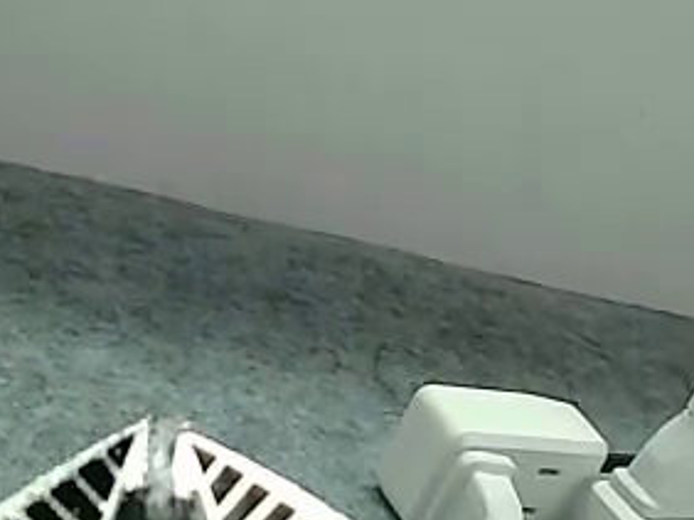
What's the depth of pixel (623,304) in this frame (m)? About 0.436m.
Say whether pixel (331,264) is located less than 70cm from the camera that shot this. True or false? True.
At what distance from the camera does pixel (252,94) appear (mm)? About 365mm.
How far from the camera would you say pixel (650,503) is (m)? About 0.253m.
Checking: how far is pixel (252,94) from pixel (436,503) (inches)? About 6.8in.
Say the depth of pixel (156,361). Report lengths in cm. About 27.6cm.
